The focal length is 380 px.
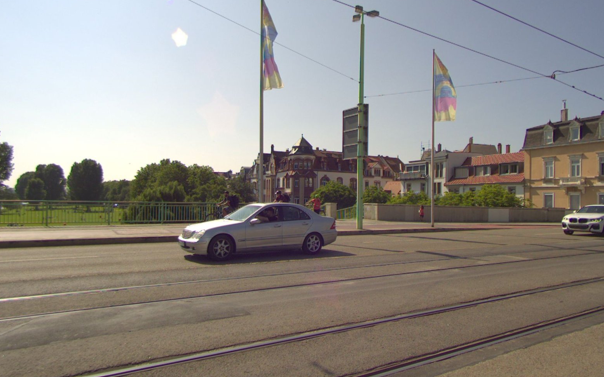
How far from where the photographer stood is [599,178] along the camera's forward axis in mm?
41404

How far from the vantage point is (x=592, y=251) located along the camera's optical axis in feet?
37.8

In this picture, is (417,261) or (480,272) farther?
(417,261)

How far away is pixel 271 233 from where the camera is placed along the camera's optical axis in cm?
994

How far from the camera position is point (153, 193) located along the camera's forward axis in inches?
1527

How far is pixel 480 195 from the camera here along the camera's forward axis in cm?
3984

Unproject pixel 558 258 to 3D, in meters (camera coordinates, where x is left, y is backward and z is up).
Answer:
(-6.44, -9.91, -1.70)

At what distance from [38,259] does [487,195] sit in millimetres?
38406

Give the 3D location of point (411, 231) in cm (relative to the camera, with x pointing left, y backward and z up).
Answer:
(-534, -1894, -203)

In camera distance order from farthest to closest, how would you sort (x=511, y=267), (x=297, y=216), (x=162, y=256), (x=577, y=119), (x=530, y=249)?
(x=577, y=119) > (x=530, y=249) > (x=297, y=216) > (x=162, y=256) > (x=511, y=267)

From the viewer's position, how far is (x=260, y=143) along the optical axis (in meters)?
16.5

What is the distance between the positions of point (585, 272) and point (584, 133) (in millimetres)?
43184

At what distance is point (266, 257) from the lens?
9568mm

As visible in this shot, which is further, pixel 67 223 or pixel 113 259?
pixel 67 223

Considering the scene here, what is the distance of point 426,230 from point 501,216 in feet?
51.8

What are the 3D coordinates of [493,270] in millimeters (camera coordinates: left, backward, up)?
(-3873, -7911, -1595)

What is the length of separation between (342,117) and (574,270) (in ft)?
46.2

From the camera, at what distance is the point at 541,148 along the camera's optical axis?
46.9 m

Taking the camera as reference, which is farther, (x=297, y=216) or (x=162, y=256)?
(x=297, y=216)

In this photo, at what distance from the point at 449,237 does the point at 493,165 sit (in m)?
43.7

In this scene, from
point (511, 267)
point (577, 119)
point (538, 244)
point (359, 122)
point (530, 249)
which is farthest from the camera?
point (577, 119)

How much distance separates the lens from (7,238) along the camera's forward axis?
1113 centimetres

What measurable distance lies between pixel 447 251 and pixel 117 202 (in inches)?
569
